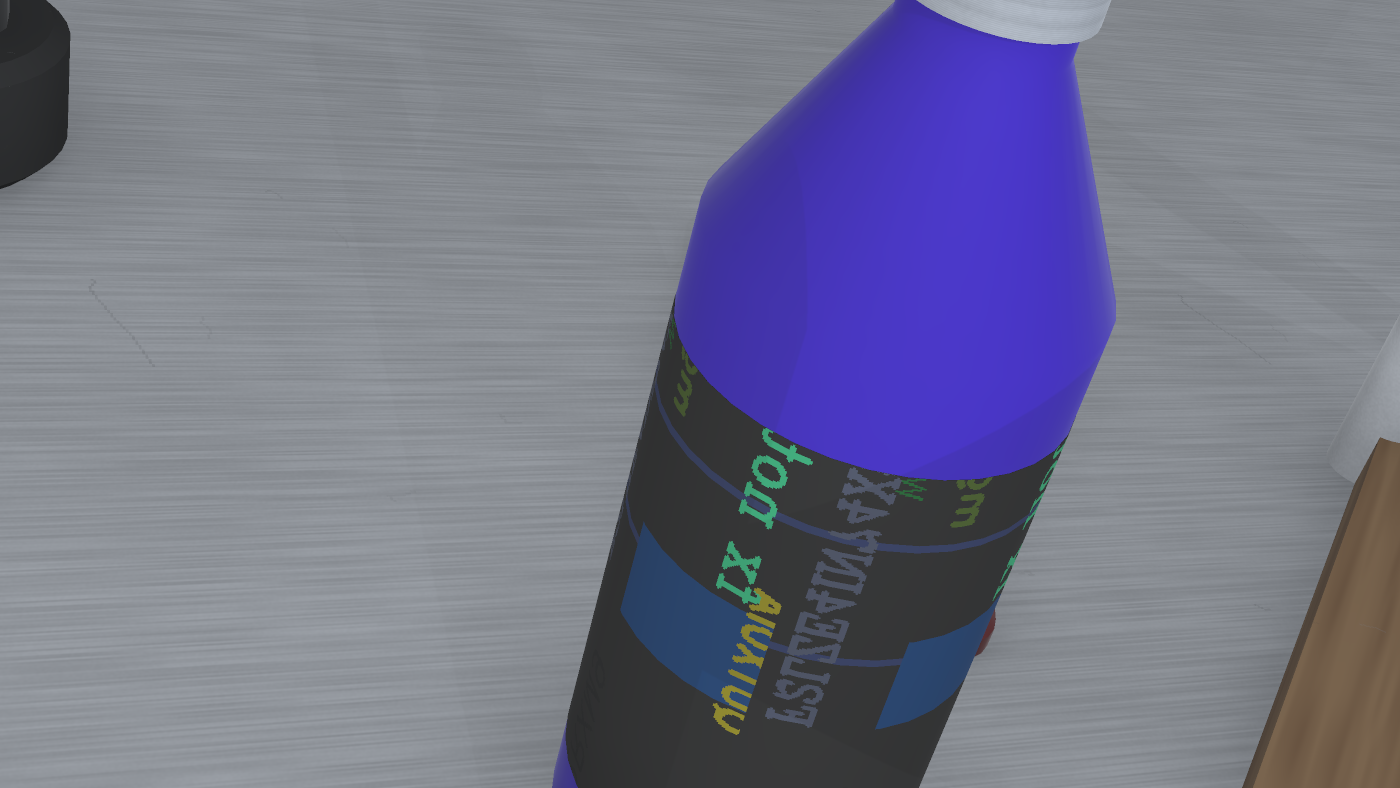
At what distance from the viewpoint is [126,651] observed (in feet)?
1.144

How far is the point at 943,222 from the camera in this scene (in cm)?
24.9

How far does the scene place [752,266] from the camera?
25.9 centimetres

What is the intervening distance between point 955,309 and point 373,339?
225mm

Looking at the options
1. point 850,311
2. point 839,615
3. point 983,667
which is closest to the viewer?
point 850,311

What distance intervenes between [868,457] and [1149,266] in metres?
0.327

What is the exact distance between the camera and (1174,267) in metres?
0.567

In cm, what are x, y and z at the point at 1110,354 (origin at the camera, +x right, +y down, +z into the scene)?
(11.4, -1.1, 51.7)

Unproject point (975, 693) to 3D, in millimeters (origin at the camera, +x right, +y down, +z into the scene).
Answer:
(58, 63, 392)

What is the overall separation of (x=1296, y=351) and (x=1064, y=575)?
15.2 centimetres

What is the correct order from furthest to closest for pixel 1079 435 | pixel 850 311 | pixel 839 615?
1. pixel 1079 435
2. pixel 839 615
3. pixel 850 311

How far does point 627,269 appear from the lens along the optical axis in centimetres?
49.6

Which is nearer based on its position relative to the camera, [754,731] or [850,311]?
[850,311]

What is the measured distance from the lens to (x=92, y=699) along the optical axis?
1.108 feet

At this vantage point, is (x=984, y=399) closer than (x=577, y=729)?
Yes

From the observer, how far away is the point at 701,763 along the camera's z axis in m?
0.300

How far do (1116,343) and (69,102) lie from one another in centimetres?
29.6

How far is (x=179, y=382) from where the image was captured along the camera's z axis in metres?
0.416

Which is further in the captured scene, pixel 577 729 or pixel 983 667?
pixel 983 667

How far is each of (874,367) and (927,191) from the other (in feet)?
0.081

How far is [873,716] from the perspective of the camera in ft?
0.960

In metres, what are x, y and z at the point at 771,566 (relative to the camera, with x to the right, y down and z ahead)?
(0.011, 0.026, 0.275)

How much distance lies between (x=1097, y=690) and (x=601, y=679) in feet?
0.446
